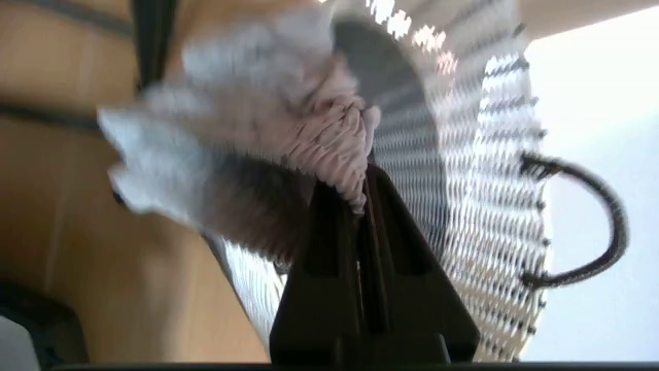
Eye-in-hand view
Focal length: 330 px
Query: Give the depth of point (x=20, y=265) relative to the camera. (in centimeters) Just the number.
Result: 50.8
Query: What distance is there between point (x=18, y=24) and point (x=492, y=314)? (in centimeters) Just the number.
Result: 76.4
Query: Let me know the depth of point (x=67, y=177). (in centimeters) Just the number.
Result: 51.6
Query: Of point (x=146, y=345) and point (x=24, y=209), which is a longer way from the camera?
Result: point (x=146, y=345)
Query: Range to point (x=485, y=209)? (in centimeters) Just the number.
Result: 47.3
